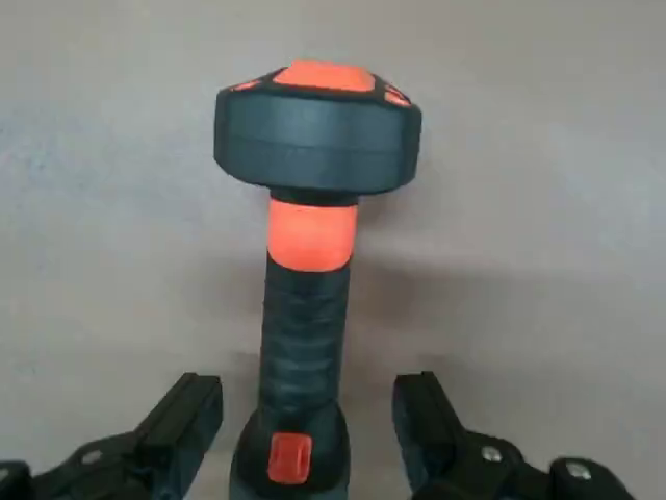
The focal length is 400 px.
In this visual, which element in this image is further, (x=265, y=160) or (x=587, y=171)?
(x=587, y=171)

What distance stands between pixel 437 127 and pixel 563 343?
13.1 centimetres

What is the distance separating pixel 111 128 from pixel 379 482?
0.767 feet

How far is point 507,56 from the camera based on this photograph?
0.200m

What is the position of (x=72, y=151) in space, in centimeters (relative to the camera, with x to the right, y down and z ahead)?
(-13.5, -5.3, 20.4)

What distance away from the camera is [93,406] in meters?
0.215

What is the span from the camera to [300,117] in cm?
11.4

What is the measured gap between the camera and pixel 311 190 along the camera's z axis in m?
0.121

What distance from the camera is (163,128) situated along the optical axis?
20.3cm

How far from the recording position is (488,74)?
0.659 feet

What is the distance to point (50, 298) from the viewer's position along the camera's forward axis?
0.210 meters

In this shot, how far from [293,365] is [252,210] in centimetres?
9.3

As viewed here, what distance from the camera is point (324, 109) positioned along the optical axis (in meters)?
0.114

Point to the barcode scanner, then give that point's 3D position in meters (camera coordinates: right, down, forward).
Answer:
(311, 261), at (-0.008, 0.003, 0.134)

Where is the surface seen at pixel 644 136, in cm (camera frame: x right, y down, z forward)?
(15.7, -6.0, 20.3)

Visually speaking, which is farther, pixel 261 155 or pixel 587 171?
pixel 587 171

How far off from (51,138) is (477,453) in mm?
234
